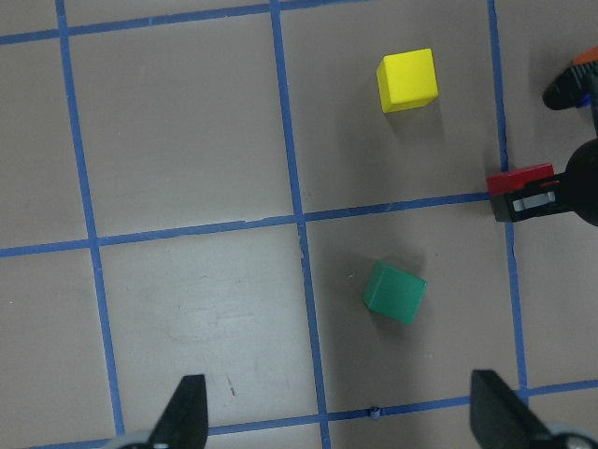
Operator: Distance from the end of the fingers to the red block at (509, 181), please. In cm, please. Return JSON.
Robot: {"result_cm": 36.2}
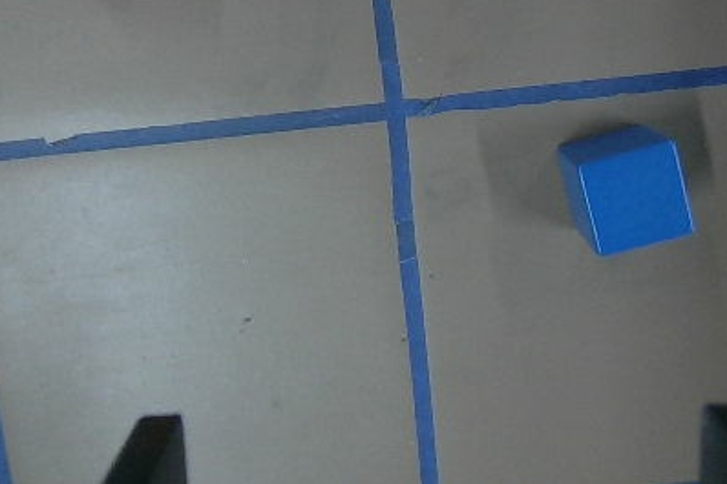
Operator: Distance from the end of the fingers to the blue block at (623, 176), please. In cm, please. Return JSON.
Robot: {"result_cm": 27.5}
